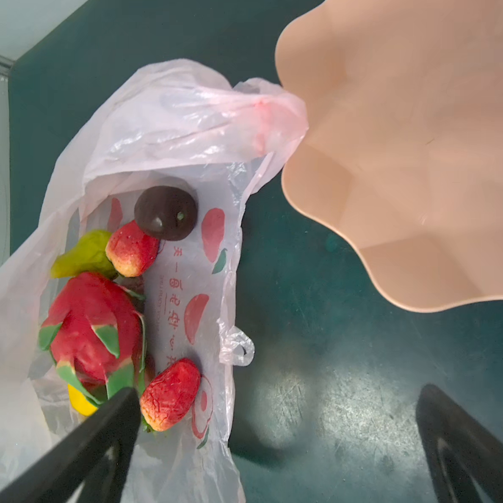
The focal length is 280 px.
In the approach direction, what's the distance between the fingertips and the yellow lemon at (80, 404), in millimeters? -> About 168 mm
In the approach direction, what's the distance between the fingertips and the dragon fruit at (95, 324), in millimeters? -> About 180 mm
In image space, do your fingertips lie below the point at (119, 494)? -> No
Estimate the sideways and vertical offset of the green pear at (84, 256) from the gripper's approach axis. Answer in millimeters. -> 235 mm to the left, then 91 mm down
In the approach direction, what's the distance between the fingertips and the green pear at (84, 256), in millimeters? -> About 254 mm
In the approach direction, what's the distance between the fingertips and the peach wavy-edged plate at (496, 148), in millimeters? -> About 133 mm
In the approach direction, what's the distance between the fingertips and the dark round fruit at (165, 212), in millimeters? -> About 216 mm
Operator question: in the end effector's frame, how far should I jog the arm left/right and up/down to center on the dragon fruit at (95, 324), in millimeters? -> 192 mm to the left, then 130 mm down
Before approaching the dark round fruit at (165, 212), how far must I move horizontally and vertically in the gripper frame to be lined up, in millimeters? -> 108 mm to the left, then 20 mm down
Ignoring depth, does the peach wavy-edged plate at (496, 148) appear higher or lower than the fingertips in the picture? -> Higher
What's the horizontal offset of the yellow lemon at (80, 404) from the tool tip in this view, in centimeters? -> 23.4 cm to the left
